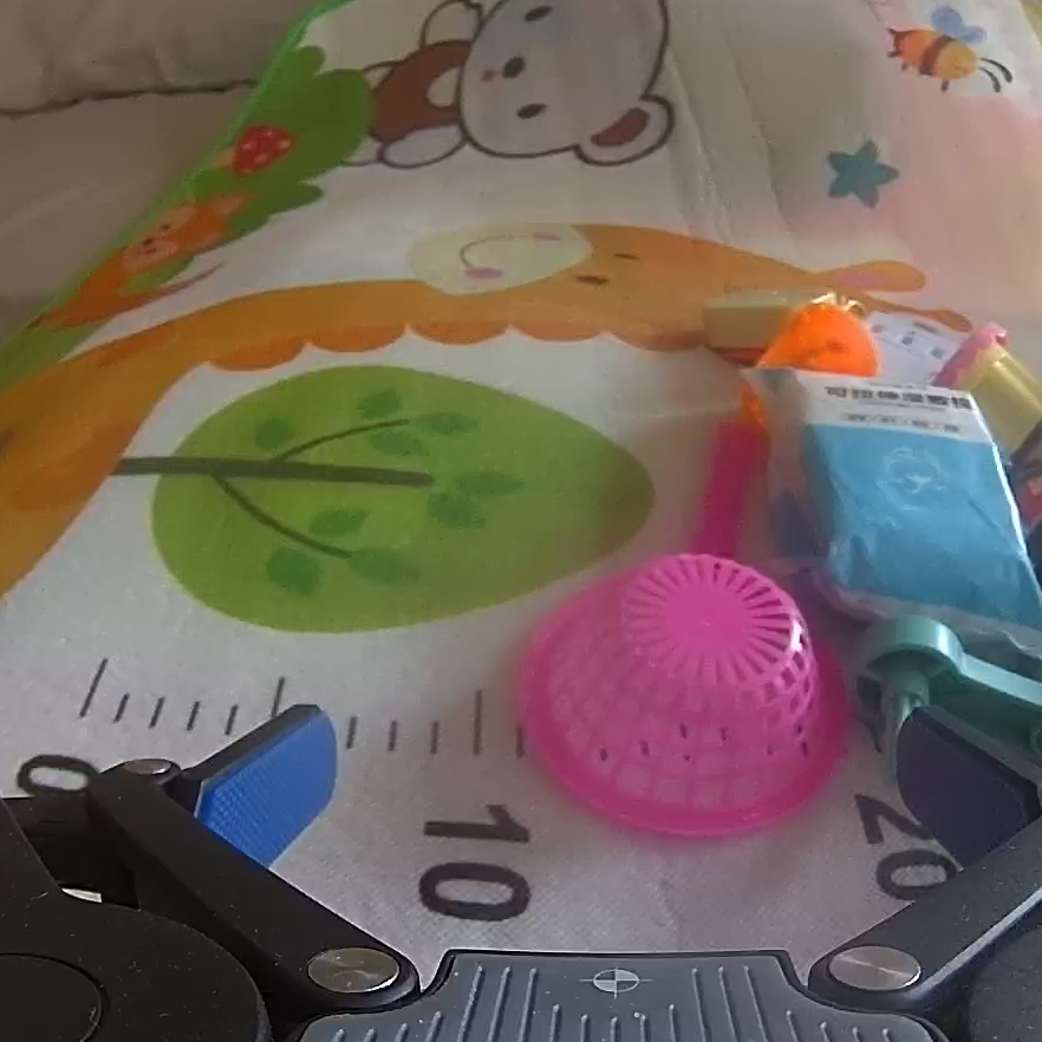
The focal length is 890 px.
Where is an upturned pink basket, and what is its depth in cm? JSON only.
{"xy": [682, 701], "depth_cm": 19.2}
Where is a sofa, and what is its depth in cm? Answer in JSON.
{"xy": [20, 110], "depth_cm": 103.4}
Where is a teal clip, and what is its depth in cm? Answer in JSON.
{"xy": [965, 689], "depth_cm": 20.1}
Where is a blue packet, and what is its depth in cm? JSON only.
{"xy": [918, 523], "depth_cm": 22.6}
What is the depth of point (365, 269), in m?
0.412
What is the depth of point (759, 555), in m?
0.265
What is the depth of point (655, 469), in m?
0.301
